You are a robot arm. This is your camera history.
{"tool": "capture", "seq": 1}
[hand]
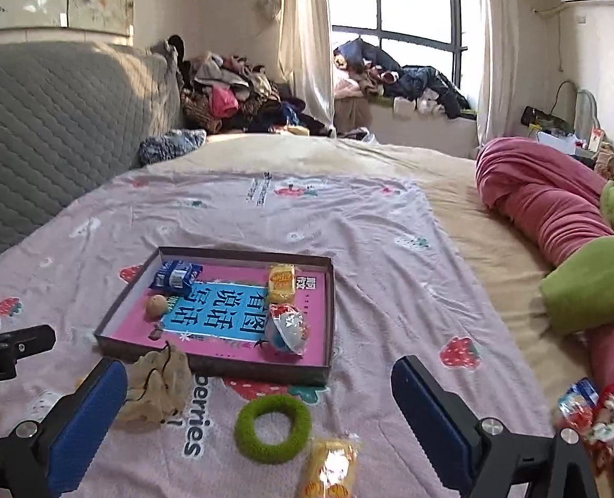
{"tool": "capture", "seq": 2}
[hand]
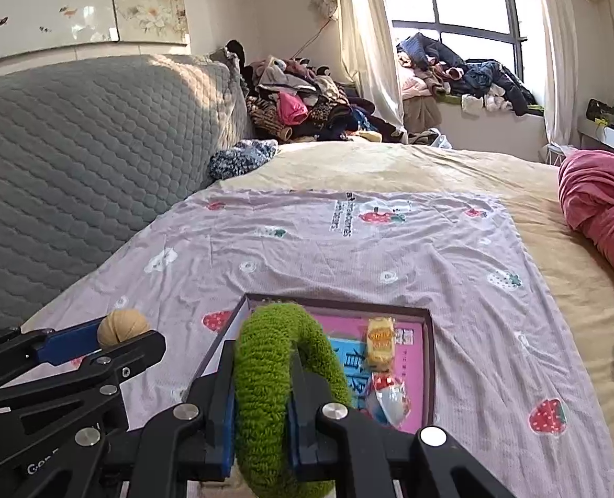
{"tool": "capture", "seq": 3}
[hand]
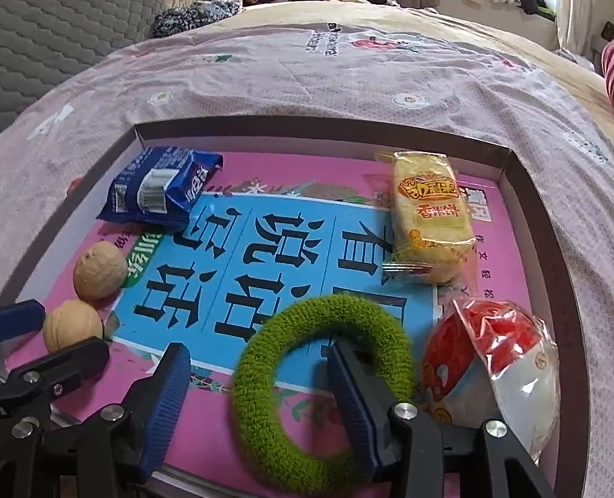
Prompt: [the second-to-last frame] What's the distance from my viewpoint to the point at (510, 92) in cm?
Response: 213.4

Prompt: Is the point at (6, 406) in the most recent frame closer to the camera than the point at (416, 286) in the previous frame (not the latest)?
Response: yes

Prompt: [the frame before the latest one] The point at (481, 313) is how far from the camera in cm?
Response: 47.7

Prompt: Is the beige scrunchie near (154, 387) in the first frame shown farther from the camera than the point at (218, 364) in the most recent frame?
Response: yes

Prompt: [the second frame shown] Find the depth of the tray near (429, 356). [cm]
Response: 40.5

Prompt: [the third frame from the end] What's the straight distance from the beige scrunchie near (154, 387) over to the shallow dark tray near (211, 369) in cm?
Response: 8.5

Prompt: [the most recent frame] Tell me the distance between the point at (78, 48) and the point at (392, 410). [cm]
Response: 95.5

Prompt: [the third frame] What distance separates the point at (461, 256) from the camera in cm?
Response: 14.2

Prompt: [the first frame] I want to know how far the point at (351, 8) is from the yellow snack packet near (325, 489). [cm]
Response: 376.8

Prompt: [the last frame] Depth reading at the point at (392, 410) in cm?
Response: 7.5

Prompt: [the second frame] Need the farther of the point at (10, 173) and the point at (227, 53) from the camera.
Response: point at (227, 53)

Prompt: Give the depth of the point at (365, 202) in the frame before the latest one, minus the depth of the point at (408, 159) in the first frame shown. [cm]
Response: -48.8

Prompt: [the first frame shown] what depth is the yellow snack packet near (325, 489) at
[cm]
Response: 20.8

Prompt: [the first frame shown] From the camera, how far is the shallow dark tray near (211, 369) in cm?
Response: 34.3

